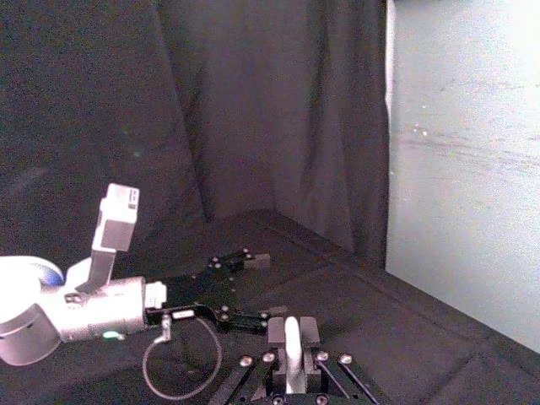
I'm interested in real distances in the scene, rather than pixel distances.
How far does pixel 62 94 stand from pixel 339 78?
23.45 inches

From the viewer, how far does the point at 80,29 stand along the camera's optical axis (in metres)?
0.606

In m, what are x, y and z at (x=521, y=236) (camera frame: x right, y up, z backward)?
(0.500, -0.067, -0.652)

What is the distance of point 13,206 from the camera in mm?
660

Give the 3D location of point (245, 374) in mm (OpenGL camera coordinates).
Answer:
(-9, -62, -120)

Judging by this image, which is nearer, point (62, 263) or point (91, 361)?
point (91, 361)

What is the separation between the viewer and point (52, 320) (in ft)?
1.030

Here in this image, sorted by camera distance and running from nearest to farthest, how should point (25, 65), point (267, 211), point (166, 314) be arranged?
1. point (166, 314)
2. point (25, 65)
3. point (267, 211)

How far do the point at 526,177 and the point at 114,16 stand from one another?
0.833m

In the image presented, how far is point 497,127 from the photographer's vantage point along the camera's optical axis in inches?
25.10

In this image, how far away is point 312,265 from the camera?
2.035ft

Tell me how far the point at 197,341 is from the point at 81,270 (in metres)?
0.215

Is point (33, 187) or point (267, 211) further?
point (267, 211)

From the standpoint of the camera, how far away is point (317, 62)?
78.0cm

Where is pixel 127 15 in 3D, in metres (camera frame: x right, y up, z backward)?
(-0.270, 0.358, -0.628)

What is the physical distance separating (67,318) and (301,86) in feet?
2.210

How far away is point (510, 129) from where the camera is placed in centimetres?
61.9

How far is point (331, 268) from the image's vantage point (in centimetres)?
60.2

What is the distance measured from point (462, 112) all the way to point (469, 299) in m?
0.436

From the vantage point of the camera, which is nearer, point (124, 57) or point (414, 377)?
point (414, 377)

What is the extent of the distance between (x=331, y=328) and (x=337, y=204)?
0.495 m

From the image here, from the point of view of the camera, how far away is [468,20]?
630 mm

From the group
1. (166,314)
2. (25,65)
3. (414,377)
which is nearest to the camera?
(166,314)
